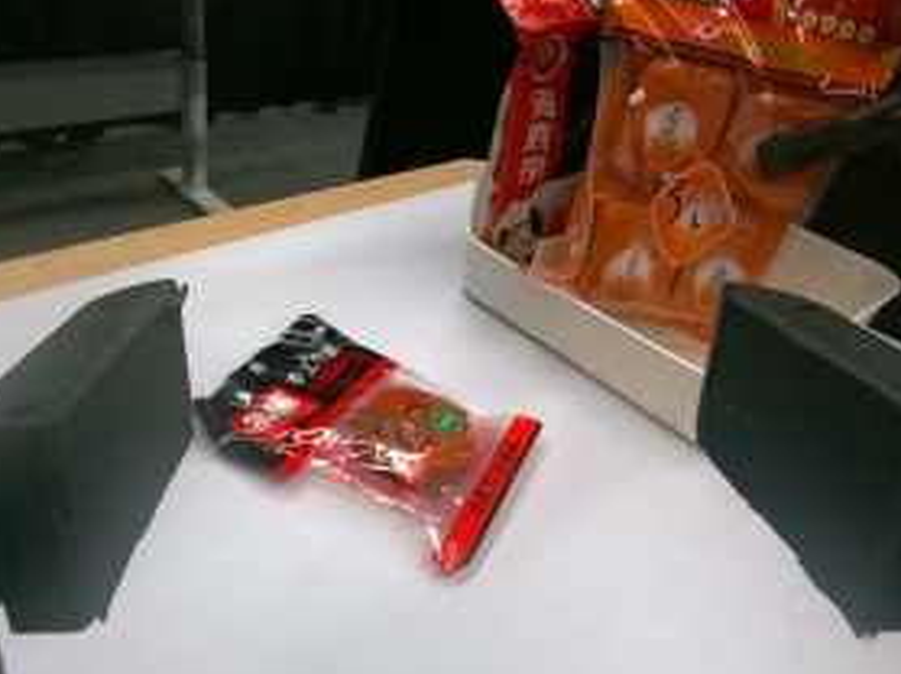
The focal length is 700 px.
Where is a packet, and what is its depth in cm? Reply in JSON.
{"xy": [322, 409], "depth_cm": 35.9}
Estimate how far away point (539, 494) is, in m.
0.35
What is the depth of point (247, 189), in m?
2.07
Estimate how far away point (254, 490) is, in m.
0.32
